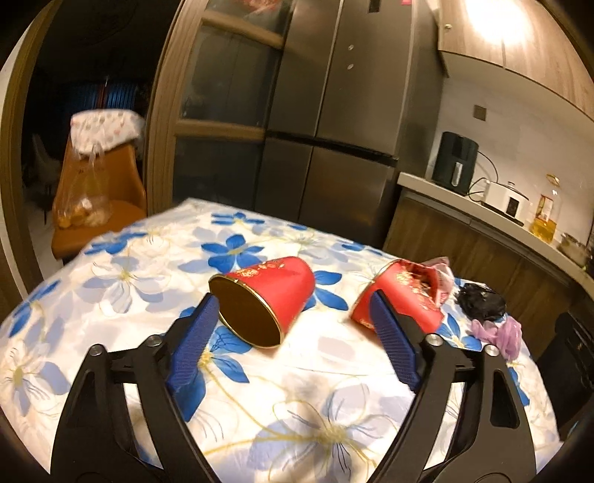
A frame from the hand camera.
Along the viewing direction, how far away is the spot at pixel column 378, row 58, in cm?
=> 62.4 cm
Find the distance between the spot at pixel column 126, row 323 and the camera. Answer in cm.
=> 14.8 cm
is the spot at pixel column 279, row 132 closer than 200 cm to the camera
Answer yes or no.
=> Yes
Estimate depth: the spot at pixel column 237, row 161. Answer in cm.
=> 116.4 cm
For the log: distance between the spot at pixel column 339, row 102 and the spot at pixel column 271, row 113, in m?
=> 0.430 m
